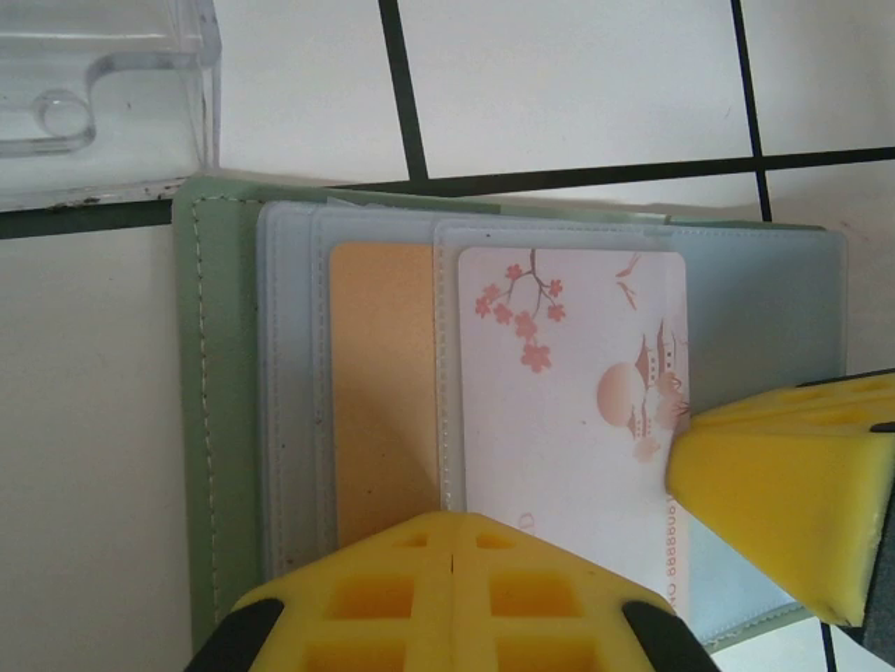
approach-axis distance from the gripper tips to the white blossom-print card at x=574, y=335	2.8 cm.
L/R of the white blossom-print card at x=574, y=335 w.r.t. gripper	Right.
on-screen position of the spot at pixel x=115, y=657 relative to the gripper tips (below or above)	Below.
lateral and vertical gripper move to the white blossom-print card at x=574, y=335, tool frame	2.3 cm to the right, then 2.5 cm up.
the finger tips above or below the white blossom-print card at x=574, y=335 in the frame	Below.
